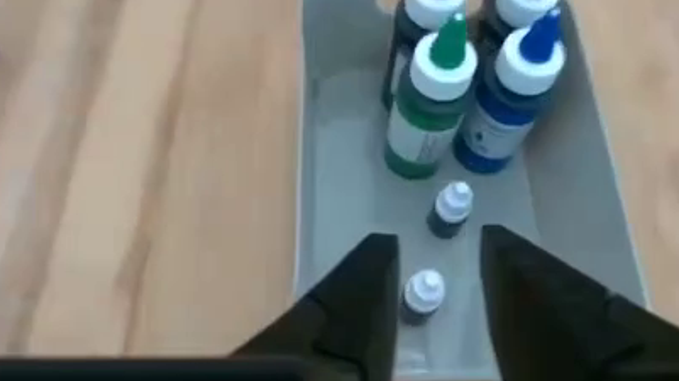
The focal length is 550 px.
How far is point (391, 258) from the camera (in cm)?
8.9
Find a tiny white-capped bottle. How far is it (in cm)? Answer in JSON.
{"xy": [454, 202], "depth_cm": 27.3}
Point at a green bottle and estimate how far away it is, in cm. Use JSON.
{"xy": [427, 112], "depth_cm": 24.8}
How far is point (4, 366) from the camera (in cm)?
3.6
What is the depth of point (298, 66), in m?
0.341
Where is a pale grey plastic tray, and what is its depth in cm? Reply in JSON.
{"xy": [551, 197], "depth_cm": 29.1}
